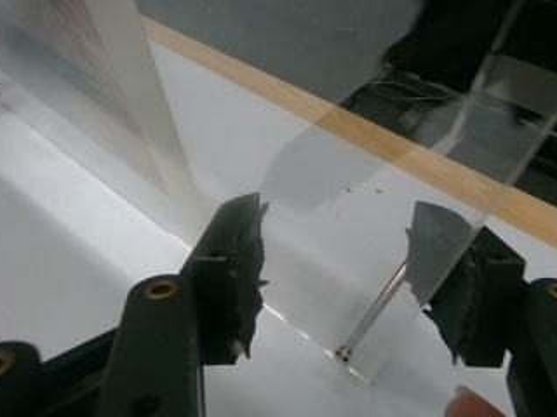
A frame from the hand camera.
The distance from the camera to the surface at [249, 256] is 9 cm.
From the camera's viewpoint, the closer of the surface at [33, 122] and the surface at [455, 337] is the surface at [455, 337].
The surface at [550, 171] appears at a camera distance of 157 cm.
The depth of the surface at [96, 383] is 7 cm.
